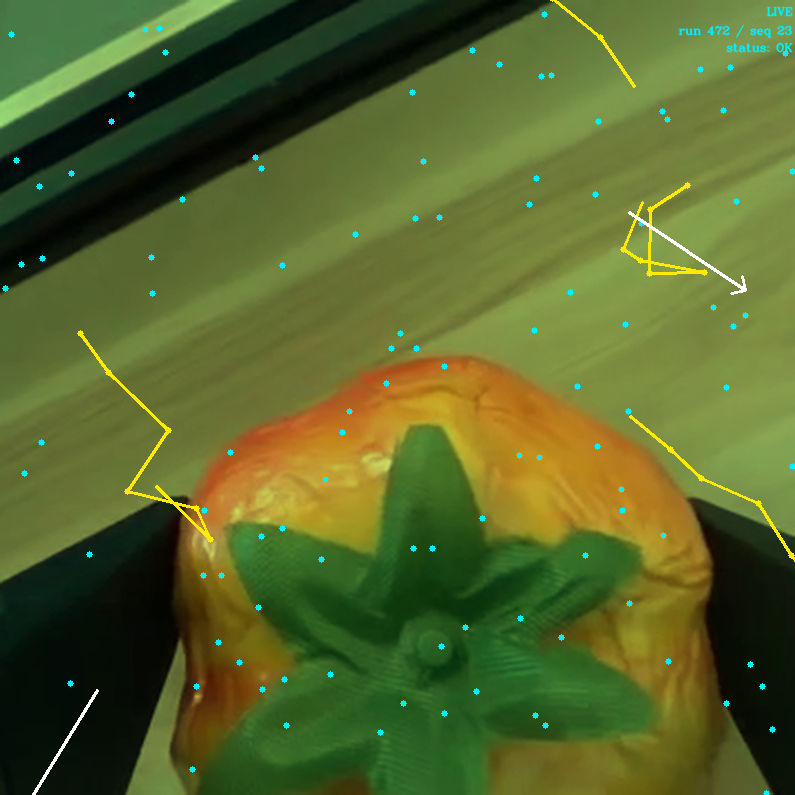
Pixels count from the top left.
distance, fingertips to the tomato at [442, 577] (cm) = 3.5
